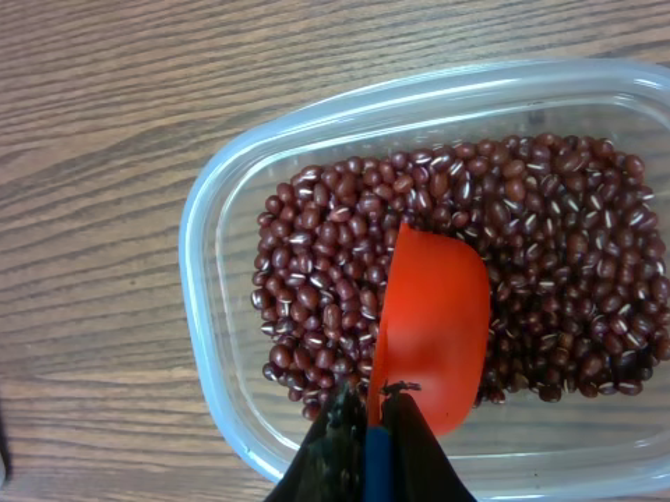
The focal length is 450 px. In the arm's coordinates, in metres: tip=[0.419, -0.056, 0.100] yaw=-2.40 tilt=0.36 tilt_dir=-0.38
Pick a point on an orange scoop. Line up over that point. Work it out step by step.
Orange scoop: pixel (436, 311)
Going straight down, the gripper lands at: (395, 384)
Gap right in the image ≈ 0.008 m
Gap up in the image ≈ 0.017 m
Image right, in the arm's axes = (cos(yaw), sin(yaw)) = (cos(-2.40), sin(-2.40)) = (-0.737, -0.675)
Image up, in the arm's axes = (-sin(yaw), cos(yaw)) = (0.675, -0.737)
Move = gap right × image right + gap up × image up = 0.008 × (-0.737, -0.675) + 0.017 × (0.675, -0.737) = (0.006, -0.018) m
Goal = tip + move = (0.419, -0.056) + (0.006, -0.018) = (0.425, -0.074) m
Distance to move = √(0.006² + (-0.018)²) = 0.019 m
Lined up before moving (within 0.02 m)? 0.019 < 0.02, so yes
